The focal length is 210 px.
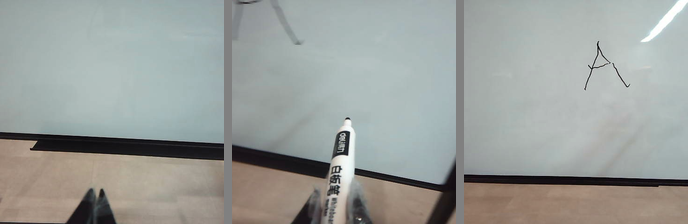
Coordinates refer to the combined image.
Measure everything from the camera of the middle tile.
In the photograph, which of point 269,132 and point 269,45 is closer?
point 269,45

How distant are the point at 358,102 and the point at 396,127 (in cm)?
7.6

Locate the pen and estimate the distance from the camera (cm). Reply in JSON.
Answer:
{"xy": [339, 163], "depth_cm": 10.9}

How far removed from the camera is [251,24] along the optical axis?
0.314 metres

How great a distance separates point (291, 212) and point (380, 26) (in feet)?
3.463

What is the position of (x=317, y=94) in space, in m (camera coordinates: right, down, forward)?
(-0.043, -0.029, 0.346)

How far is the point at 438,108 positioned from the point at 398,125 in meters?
0.067

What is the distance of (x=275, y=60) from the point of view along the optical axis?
33.3 cm

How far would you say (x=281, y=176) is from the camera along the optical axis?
1275 millimetres

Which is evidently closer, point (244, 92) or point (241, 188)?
point (244, 92)

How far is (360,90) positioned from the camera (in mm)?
327

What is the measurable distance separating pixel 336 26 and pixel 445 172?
0.988 feet

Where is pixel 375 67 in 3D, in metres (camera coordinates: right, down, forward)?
(0.046, -0.065, 0.304)

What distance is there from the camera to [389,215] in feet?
3.564

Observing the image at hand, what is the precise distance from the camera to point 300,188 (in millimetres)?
1205

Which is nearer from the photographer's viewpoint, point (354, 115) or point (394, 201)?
point (354, 115)

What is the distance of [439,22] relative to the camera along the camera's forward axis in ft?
0.849

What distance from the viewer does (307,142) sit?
0.401 m
